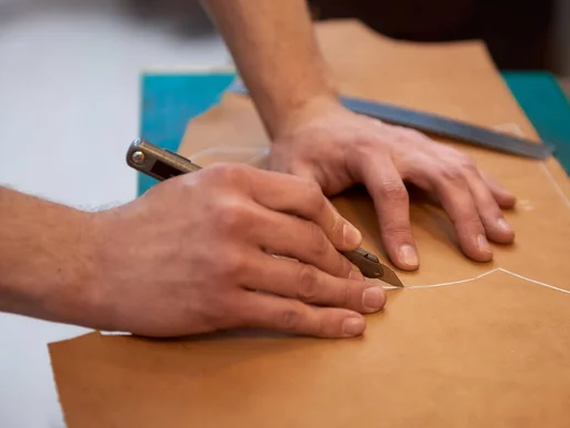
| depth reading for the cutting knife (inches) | 22 |
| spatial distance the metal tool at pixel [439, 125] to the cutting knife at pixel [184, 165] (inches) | 10 |
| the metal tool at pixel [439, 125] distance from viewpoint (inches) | 29 |
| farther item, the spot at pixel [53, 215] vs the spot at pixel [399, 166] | spot at pixel [399, 166] |
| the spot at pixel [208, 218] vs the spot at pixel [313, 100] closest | spot at pixel [208, 218] |
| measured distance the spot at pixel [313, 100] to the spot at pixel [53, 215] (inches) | 9 |
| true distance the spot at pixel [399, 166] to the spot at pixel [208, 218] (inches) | 6 |
